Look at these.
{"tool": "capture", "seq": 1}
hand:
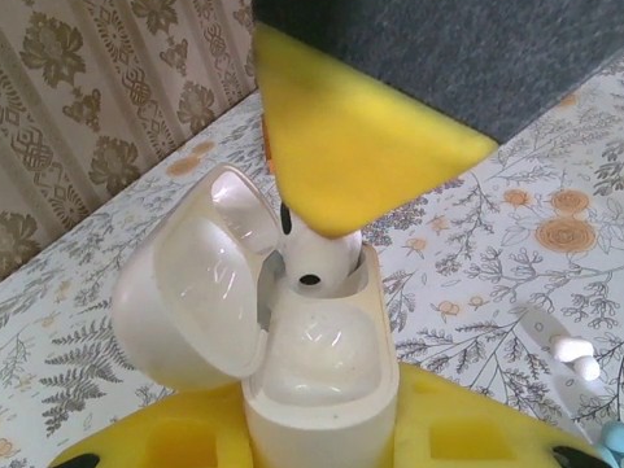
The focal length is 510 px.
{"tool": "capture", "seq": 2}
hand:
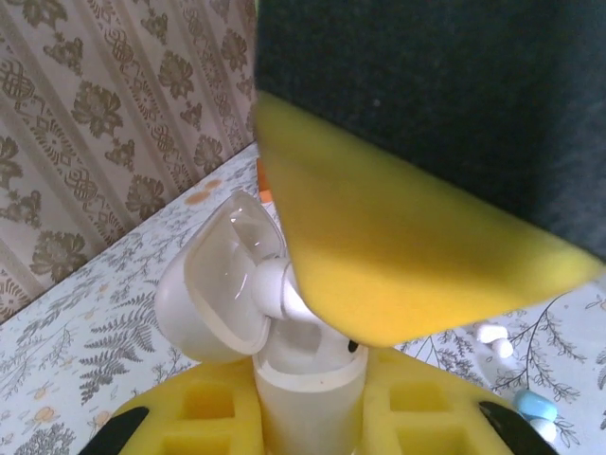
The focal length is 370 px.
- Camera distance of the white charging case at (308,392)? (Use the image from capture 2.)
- 2.3 inches
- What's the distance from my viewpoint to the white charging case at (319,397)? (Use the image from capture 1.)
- 2.5 inches
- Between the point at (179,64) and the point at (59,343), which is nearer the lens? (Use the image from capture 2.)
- the point at (59,343)
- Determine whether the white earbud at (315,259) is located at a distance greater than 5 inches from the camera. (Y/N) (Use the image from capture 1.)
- N
